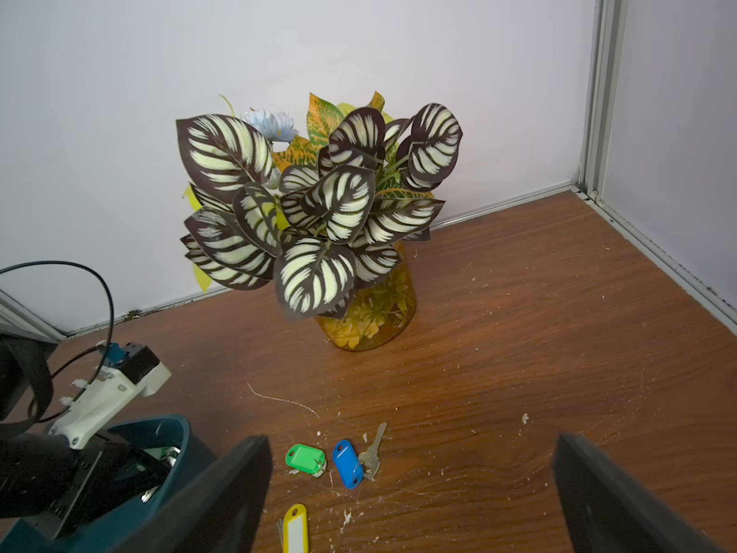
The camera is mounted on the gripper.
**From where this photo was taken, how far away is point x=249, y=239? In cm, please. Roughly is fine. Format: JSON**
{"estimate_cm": 21}

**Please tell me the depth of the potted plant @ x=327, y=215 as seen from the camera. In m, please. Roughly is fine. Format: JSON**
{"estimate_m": 0.23}

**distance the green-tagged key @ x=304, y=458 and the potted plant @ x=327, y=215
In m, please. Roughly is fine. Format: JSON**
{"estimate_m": 0.25}

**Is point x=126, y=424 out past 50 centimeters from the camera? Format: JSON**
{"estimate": false}

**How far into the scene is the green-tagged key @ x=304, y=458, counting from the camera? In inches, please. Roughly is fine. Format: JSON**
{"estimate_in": 13}

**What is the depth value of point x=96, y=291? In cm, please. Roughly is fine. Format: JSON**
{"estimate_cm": 71}

